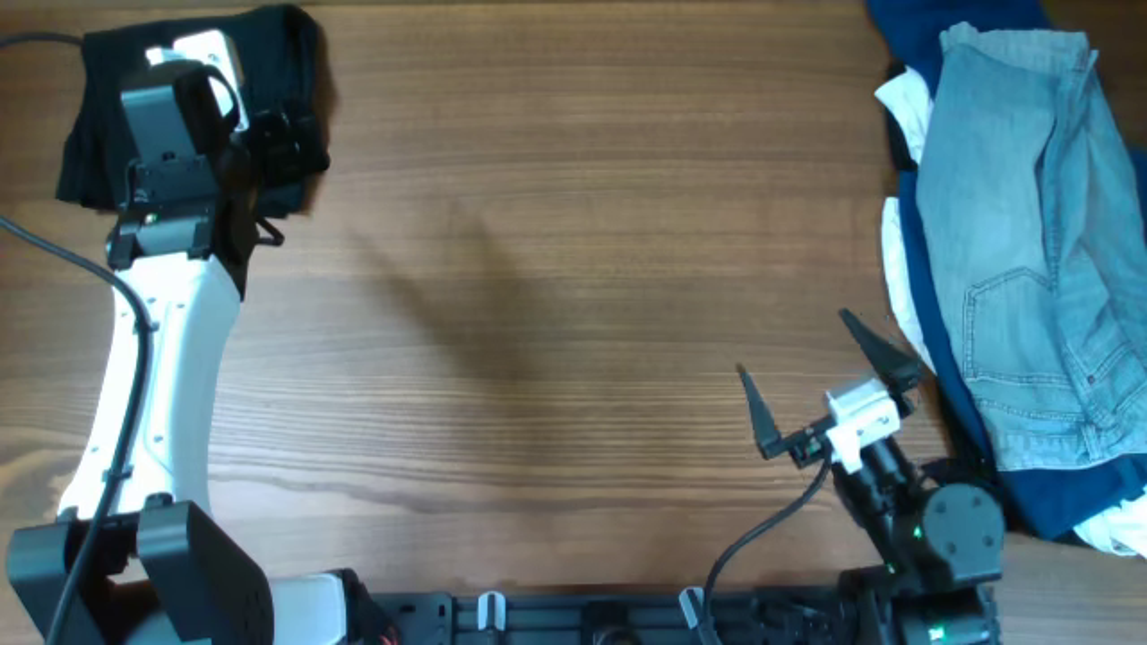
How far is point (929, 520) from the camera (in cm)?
55.4
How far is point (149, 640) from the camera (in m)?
0.429
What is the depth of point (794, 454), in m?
0.648
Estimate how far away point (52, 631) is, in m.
0.410
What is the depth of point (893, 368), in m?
0.642
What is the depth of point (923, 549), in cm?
56.5
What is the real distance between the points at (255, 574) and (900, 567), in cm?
46.3
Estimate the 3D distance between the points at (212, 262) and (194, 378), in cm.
8.2
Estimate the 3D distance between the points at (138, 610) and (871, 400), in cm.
54.9
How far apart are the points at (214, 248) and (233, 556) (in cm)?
19.8
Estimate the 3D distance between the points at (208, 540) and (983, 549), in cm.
48.0
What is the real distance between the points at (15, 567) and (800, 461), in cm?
51.5
